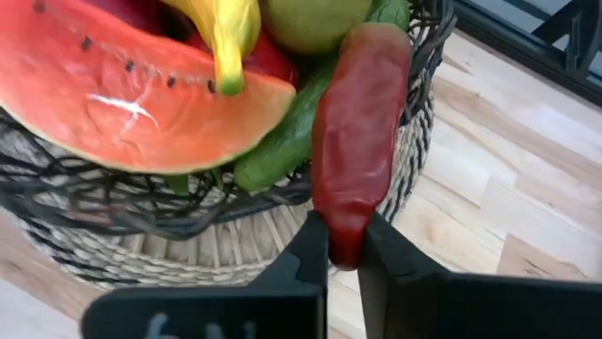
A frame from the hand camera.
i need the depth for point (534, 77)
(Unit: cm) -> 32.4 cm.
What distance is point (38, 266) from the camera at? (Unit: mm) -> 210 mm.
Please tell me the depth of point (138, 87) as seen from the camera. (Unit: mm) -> 138 mm.
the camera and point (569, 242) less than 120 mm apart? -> Nope.
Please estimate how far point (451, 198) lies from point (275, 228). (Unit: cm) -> 15.7 cm.
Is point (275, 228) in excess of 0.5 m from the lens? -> Nope.
